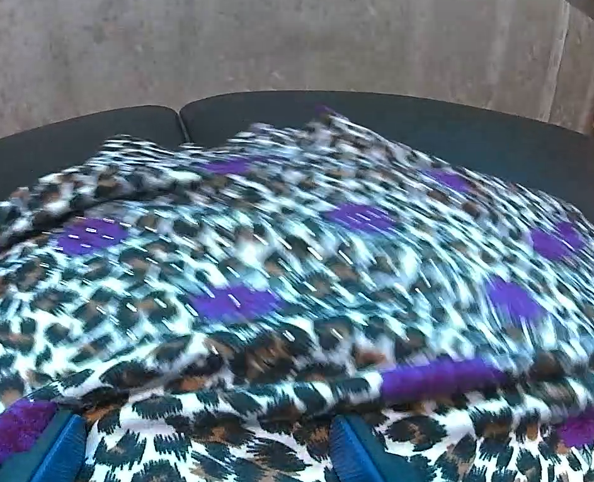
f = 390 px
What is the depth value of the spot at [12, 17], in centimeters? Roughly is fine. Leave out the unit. 34
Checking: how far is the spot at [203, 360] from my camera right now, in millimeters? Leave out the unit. 115
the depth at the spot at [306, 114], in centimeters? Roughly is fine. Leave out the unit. 36
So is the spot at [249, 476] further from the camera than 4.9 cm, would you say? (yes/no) Yes
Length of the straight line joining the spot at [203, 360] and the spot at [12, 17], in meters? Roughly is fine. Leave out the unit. 0.52
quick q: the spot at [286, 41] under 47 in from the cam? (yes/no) Yes
